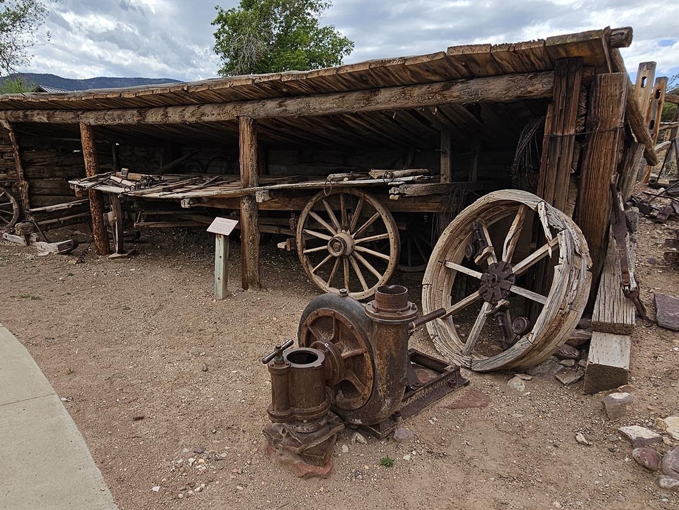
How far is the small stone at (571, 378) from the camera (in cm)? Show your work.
Opposite edges: (557, 380), (583, 371)
Real size ~ 20.3 cm
Apparent size = sqrt((583 - 557)**2 + (380 - 371)**2) = 28 px
Focal length ~ 430 px
Depth = focal length * real size / apparent size = 430 * 20.3 / 28 = 311.8 cm
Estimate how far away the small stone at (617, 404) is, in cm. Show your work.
Opposite edges: (601, 401), (634, 401)
Real size ~ 20.5 cm
Apparent size = 634 - 601 = 33 px
Depth = focal length * real size / apparent size = 430 * 20.5 / 33 = 267.1 cm
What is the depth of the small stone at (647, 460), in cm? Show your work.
Opposite edges: (632, 450), (659, 466)
Real size ~ 16.8 cm
Apparent size = sqrt((659 - 632)**2 + (466 - 450)**2) = 31 px
Depth = focal length * real size / apparent size = 430 * 16.8 / 31 = 233.0 cm
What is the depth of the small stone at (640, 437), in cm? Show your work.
Opposite edges: (618, 429), (662, 441)
Real size ~ 26.2 cm
Apparent size = sqrt((662 - 618)**2 + (441 - 429)**2) = 46 px
Depth = focal length * real size / apparent size = 430 * 26.2 / 46 = 244.9 cm
